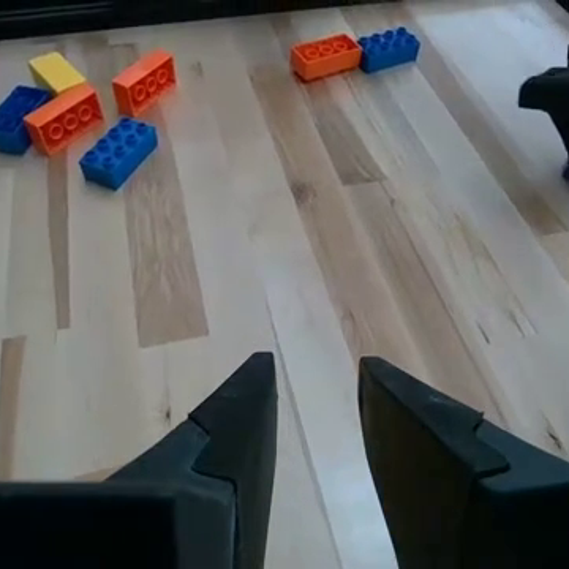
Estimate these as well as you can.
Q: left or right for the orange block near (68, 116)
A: left
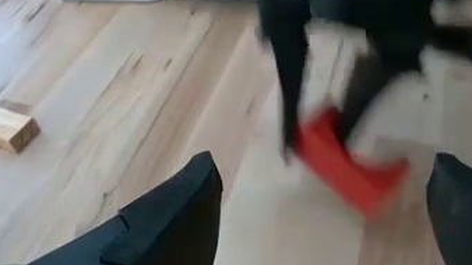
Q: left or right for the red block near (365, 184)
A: right
